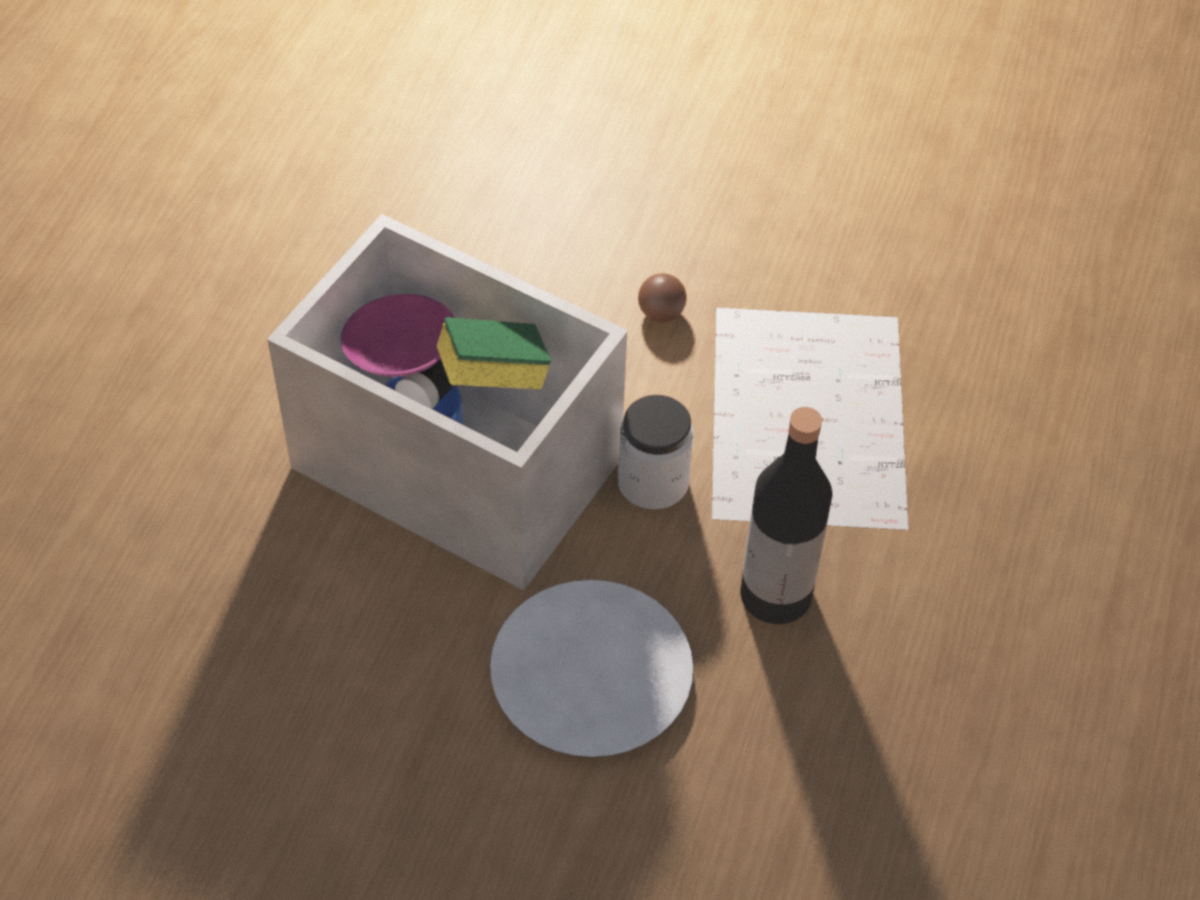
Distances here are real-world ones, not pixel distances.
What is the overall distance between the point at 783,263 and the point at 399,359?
530 mm

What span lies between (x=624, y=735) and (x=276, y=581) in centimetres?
40.6

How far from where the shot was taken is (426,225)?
2.345 meters

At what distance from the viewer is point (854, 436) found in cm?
217.0

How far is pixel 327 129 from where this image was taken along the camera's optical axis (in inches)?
95.96

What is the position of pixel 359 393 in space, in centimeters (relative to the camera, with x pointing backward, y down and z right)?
(-193.1, -5.6, -23.7)

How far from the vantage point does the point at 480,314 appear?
6.783ft

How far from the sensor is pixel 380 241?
2.052m

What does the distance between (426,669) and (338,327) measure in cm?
37.1

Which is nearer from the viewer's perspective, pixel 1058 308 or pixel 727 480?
pixel 727 480

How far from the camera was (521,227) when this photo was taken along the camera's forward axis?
2.346 metres

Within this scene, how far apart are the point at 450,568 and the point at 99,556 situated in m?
0.369

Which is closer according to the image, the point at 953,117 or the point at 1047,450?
the point at 1047,450

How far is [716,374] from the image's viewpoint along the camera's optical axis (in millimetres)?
2218

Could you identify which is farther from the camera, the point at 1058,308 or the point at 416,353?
the point at 1058,308

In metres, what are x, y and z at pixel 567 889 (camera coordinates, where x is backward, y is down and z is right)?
(-1.847, 0.415, -0.031)

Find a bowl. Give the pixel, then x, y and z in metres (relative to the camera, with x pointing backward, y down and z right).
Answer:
[395, 334], at (-2.056, -0.121, -0.215)

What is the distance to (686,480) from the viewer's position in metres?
2.093
